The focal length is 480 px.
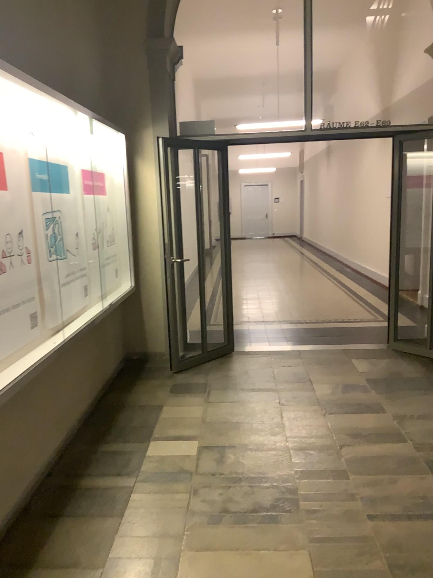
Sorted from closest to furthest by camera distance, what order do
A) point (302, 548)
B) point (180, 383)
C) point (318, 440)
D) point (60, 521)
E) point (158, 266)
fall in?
point (302, 548)
point (60, 521)
point (318, 440)
point (180, 383)
point (158, 266)

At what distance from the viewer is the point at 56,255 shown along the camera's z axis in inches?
117

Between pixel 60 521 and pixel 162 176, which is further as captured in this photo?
pixel 162 176

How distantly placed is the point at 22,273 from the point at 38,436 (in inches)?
37.8

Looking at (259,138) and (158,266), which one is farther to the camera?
(259,138)

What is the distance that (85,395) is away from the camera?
3.62 m

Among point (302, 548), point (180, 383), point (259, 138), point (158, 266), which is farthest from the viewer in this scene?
point (259, 138)

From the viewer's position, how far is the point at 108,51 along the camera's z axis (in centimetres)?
441

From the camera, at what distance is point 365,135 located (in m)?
4.64

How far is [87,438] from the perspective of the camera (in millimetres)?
3281

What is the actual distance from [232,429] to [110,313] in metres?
1.50

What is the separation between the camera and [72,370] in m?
3.27

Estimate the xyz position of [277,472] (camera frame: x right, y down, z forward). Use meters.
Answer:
(0.36, 1.09, 2.78)

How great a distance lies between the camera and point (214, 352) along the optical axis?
4.89 meters

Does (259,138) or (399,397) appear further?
(259,138)

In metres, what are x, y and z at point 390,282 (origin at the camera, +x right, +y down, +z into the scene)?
(1.73, 0.00, 4.77)

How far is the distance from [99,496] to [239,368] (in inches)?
83.2

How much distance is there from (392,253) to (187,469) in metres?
3.02

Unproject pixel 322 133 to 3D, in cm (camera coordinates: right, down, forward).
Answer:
(106, -148, 476)

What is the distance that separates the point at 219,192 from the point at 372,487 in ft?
9.99

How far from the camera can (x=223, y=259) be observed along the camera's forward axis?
16.1ft

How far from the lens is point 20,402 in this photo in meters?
2.52

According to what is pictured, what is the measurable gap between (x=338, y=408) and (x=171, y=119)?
2.99 m
